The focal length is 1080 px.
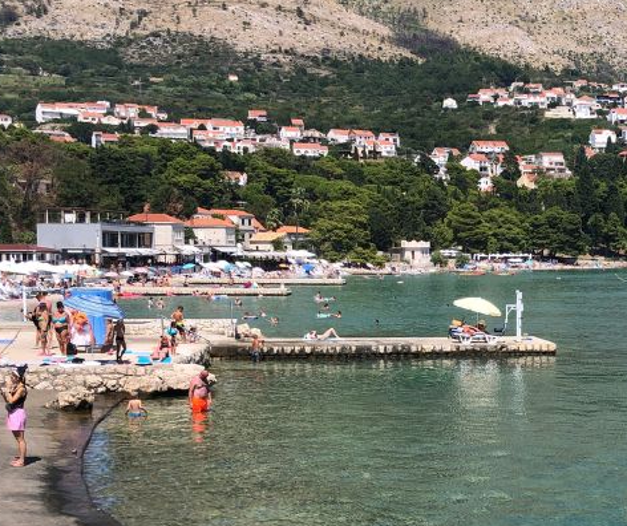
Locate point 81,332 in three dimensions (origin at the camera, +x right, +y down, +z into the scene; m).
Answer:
(-7.91, 2.44, 37.79)

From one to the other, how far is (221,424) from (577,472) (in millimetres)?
10266

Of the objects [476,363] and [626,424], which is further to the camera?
[476,363]

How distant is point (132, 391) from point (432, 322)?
34909 millimetres

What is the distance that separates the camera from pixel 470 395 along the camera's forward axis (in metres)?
34.9

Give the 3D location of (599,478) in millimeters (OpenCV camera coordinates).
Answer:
(6103, 4599, 22307)

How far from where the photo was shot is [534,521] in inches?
738

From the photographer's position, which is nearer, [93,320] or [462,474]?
[462,474]

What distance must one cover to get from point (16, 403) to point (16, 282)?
183ft

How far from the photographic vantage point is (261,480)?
877 inches

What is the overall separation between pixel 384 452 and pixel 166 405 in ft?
28.5

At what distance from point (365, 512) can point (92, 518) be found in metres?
4.84

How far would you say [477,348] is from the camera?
1750 inches

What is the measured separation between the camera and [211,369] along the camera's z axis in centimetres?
4108

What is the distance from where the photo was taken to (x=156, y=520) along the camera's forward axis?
1892cm

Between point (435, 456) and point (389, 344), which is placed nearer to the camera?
point (435, 456)

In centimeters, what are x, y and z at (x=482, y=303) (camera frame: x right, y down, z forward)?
(730, 174, 4607)

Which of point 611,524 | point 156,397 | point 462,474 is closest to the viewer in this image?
point 611,524

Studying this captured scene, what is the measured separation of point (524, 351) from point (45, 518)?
29.9 m

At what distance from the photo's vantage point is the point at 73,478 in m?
21.6

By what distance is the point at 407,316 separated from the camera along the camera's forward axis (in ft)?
228

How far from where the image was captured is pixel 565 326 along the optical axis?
63.6 metres

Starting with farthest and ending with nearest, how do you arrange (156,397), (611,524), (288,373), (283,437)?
(288,373)
(156,397)
(283,437)
(611,524)
